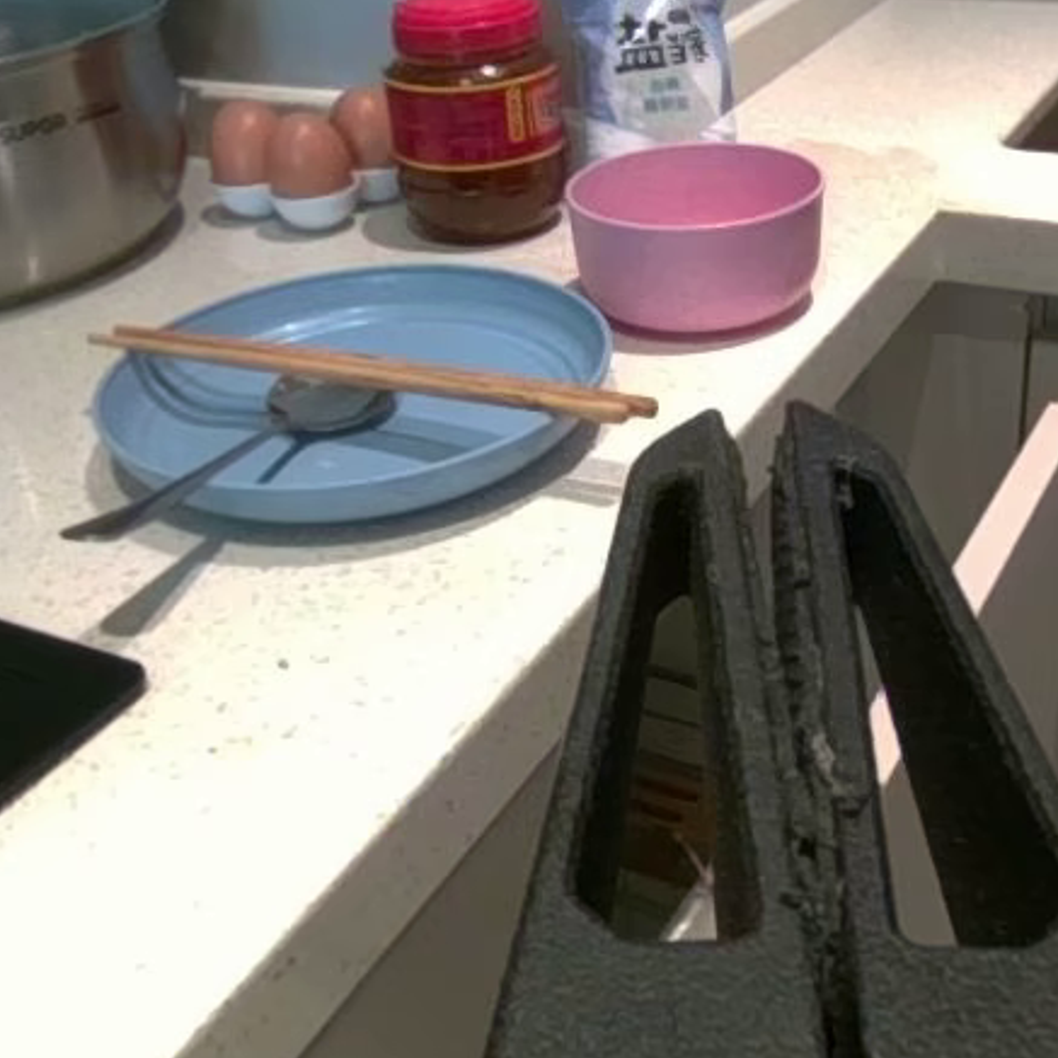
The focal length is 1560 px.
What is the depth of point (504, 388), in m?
0.573
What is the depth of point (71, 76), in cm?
73.2
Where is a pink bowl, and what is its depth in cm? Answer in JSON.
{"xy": [725, 269], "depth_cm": 66.9}
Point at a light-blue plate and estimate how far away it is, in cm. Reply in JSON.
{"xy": [466, 318], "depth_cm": 70.1}
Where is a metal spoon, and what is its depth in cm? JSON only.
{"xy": [315, 407], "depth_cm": 61.5}
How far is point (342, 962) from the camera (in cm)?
41.9
